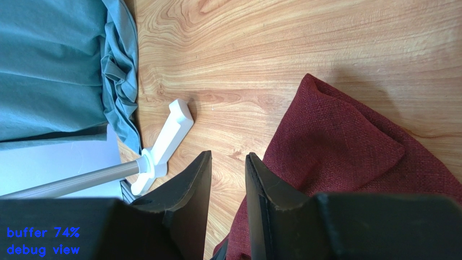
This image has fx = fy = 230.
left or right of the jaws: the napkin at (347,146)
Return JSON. {"answer": "right"}
